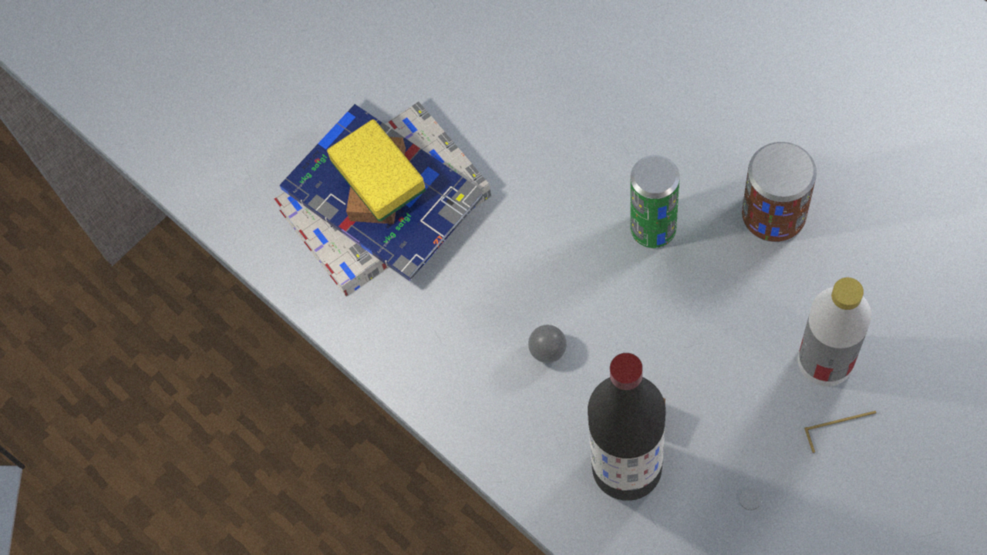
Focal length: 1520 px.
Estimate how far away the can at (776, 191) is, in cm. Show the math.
True size ≈ 7.3 cm
Opposite edges: (745, 184), (811, 199)
Apparent size = sqrt((811 - 745)^2 + (199 - 184)^2) = 68 px
Distance = focal length * true size / apparent size = 1520 * 7.3 / 68 = 163.2 cm
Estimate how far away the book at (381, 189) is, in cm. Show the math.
True size ≈ 13.7 cm
Opposite edges: (348, 236), (414, 144)
Apparent size = sqrt((414 - 348)^2 + (236 - 144)^2) = 113 px
Distance = focal length * true size / apparent size = 1520 * 13.7 / 113 = 184.3 cm
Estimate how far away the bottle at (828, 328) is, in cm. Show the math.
True size ≈ 5.9 cm
Opposite edges: (807, 322), (863, 340)
Apparent size = sqrt((863 - 807)^2 + (340 - 322)^2) = 59 px
Distance = focal length * true size / apparent size = 1520 * 5.9 / 59 = 152.0 cm
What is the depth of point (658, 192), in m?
1.631
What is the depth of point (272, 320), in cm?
271.9
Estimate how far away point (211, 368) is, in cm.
269.1
